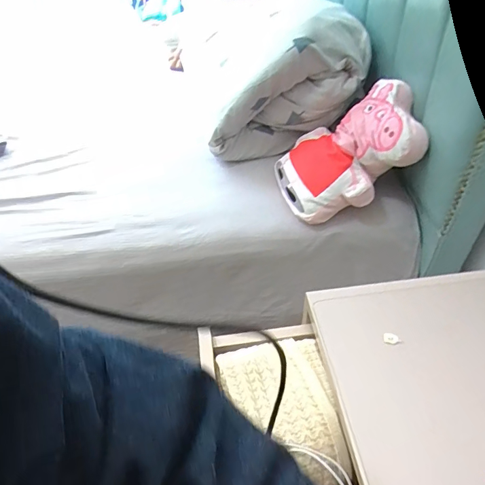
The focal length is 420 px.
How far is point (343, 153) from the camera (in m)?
1.030
